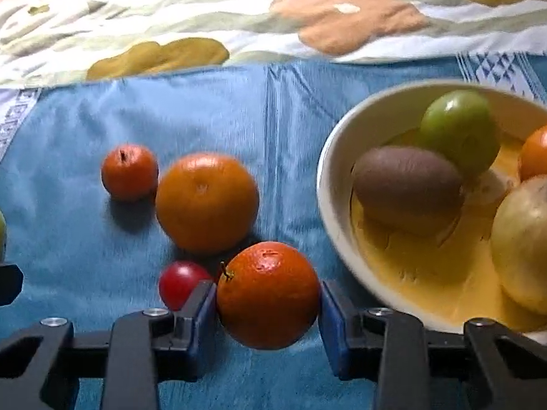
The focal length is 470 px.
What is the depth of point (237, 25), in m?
0.816
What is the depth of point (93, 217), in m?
0.295
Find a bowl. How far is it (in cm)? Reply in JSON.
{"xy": [391, 112], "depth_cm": 30.5}
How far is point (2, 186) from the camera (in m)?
0.325
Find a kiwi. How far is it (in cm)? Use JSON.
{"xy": [405, 188], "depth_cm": 24.5}
